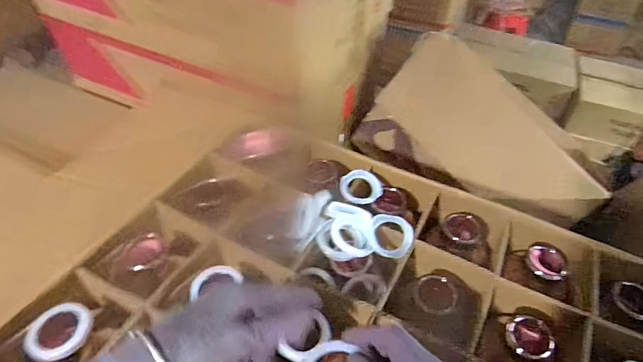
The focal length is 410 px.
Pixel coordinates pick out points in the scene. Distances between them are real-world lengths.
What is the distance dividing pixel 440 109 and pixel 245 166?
66.0cm

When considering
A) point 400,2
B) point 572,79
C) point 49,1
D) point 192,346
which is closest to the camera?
point 192,346

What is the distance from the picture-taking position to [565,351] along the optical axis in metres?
0.44

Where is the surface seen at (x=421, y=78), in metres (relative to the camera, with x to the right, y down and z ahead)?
(0.278, -0.282, 1.110)

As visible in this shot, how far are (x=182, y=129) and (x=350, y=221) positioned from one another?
1.493ft

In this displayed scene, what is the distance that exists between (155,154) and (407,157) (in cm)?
57.9

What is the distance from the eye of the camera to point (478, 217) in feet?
1.97

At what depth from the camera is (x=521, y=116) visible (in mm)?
963

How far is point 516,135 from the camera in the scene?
3.152ft

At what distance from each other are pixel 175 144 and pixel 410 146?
553mm

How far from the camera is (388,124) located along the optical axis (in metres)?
1.03

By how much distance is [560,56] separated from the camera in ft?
6.14

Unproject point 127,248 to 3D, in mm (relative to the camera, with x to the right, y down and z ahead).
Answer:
(-240, 85, 534)

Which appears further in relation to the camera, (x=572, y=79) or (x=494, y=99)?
(x=572, y=79)

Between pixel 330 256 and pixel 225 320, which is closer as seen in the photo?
pixel 225 320

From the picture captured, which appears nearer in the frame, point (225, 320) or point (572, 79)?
point (225, 320)

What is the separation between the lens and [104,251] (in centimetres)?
53.3

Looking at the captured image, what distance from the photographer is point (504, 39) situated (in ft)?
6.92

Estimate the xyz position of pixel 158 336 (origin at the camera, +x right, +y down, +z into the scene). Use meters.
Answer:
(-0.112, 0.108, 0.295)

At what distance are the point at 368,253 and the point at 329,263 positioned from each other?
5.1 centimetres

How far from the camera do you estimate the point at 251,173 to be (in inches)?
24.63

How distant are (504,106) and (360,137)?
37.5cm

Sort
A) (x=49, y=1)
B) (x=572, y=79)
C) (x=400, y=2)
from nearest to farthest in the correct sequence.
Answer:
(x=49, y=1)
(x=572, y=79)
(x=400, y=2)
